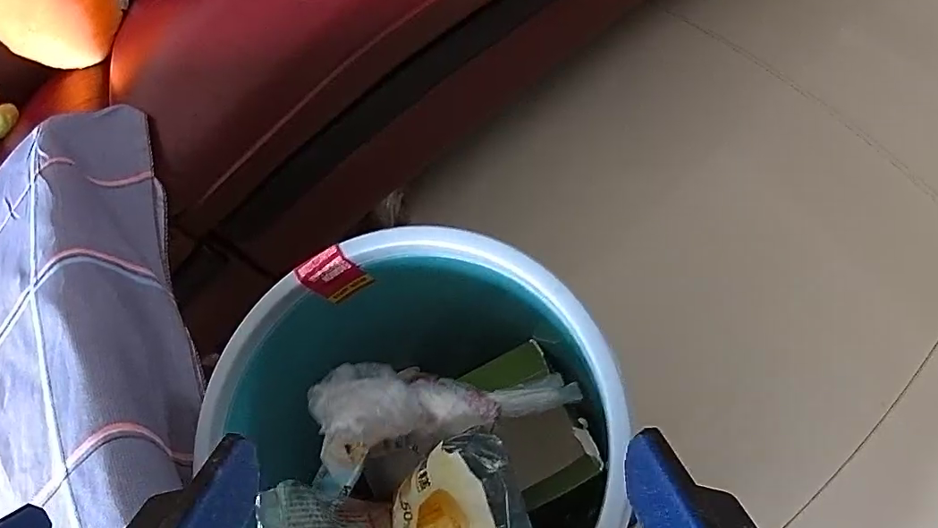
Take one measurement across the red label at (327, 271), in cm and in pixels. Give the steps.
True span ≈ 3.2 cm
Opposite edges: (312, 256), (351, 295)
Span in the image = √((351 − 312)² + (295 − 256)²) = 55 px
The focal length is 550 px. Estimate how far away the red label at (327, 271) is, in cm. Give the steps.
Depth = focal length × true span ÷ span in the image = 550 × 3.2 ÷ 55 = 32.0 cm
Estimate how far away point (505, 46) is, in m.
0.619
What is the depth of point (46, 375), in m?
0.281
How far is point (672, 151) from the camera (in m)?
0.720
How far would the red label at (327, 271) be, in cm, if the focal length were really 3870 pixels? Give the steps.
Depth = focal length × true span ÷ span in the image = 3870 × 3.2 ÷ 55 = 225.2 cm
